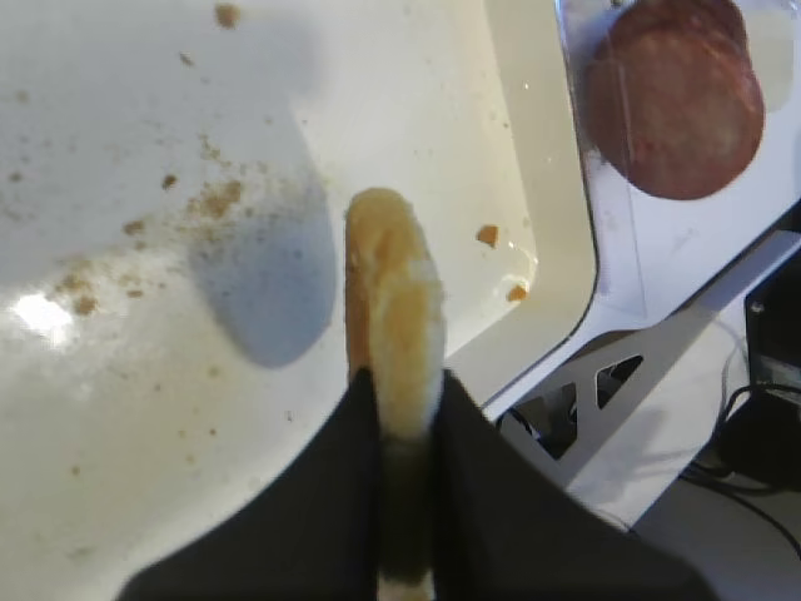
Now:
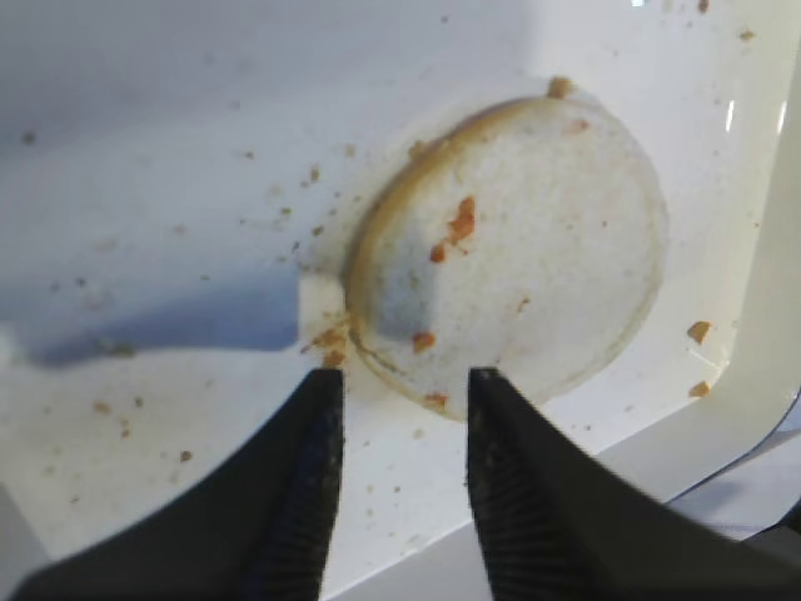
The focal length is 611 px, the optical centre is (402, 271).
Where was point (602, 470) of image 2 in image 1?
on the gripper
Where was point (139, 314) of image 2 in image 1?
out of view
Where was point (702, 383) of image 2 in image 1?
[517, 287]
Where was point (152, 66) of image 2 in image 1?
out of view
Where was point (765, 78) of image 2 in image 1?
out of view
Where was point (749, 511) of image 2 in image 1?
[680, 431]
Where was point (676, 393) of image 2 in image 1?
[492, 299]
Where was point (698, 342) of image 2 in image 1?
[492, 246]
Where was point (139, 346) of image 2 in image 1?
out of view
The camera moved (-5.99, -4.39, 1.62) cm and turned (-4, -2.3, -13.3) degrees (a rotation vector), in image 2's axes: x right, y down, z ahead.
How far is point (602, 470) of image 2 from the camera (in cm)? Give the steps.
Same point in image 1: it moves with the camera, so can't triangulate
Estimated depth ≈ 8.1 cm
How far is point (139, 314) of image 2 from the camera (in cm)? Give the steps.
Same point in image 1: out of view, so can't triangulate
Estimated depth ≈ 12.4 cm
